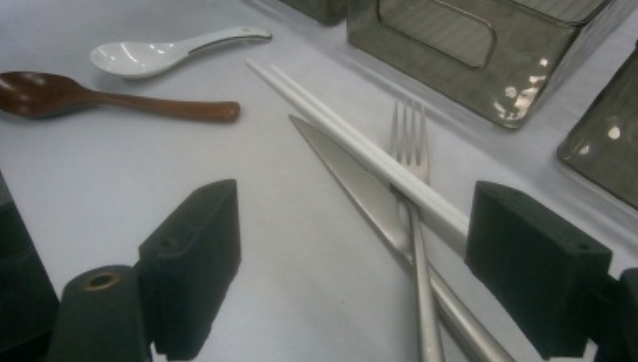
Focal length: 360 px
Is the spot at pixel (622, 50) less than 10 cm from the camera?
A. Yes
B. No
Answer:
B
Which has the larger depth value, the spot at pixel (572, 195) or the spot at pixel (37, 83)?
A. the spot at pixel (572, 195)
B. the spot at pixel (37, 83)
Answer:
B
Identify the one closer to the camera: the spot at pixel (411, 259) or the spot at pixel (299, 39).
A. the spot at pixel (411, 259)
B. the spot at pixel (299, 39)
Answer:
A
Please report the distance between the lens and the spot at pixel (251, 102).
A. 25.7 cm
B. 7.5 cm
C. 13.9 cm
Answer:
A
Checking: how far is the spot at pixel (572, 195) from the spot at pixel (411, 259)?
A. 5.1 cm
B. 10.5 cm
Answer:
B
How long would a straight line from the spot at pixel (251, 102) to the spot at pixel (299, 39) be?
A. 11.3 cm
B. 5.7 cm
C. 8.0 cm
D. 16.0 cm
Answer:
C
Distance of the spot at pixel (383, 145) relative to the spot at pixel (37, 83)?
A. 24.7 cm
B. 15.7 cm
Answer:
A
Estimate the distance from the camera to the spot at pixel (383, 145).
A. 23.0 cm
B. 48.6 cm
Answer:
A
